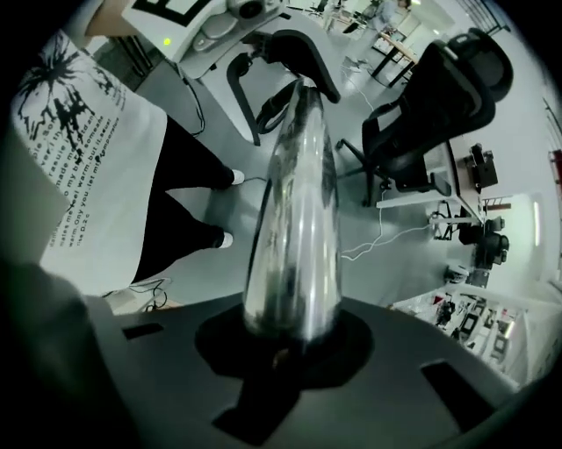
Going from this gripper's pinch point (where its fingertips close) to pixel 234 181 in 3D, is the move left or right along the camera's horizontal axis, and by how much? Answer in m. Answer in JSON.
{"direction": "left", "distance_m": 0.362}

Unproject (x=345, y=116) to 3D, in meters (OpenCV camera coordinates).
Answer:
(0.662, -1.187, 1.163)

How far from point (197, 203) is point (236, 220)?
35.7 centimetres

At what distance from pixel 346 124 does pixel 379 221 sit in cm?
107.5

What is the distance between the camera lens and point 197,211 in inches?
36.51

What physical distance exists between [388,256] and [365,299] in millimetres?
477

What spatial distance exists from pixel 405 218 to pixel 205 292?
2083 mm

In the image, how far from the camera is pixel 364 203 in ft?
3.593

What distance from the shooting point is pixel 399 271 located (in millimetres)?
1123

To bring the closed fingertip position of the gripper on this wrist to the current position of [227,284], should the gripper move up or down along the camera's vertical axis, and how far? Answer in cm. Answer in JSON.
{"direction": "down", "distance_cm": 42.7}

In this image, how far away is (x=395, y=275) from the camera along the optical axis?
3.642ft

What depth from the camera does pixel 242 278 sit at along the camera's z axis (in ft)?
3.115

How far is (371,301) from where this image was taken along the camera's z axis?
3.442 feet

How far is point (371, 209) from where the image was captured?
3.650ft

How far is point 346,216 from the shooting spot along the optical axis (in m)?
1.066

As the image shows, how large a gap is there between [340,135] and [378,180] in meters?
0.584

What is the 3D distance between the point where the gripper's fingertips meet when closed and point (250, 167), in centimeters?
105.1

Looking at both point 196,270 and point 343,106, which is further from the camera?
point 343,106

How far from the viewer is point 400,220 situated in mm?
1164

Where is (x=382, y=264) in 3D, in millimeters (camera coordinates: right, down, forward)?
(935, 403, 1090)

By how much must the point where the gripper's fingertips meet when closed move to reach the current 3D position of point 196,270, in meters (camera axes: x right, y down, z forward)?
(-0.706, 0.327, 0.801)

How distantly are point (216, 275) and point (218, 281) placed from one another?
0.044 metres

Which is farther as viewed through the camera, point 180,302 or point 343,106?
point 343,106

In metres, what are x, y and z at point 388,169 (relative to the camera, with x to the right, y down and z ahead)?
(0.554, -0.288, 0.583)

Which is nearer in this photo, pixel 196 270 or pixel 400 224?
pixel 196 270
